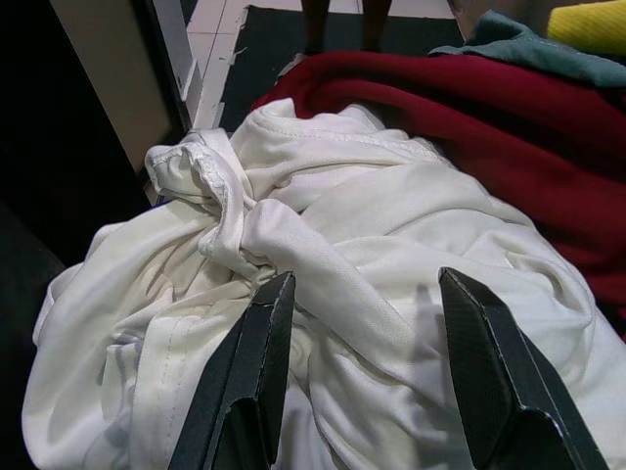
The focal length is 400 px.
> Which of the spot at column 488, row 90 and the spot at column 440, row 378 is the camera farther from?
The spot at column 488, row 90
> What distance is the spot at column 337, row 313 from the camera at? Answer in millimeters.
122 millimeters
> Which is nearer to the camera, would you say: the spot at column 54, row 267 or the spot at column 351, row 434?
The spot at column 351, row 434
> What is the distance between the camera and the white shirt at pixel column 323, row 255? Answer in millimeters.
126 millimeters
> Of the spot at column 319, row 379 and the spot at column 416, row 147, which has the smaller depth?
The spot at column 319, row 379
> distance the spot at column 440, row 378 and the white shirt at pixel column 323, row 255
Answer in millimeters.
49 millimeters
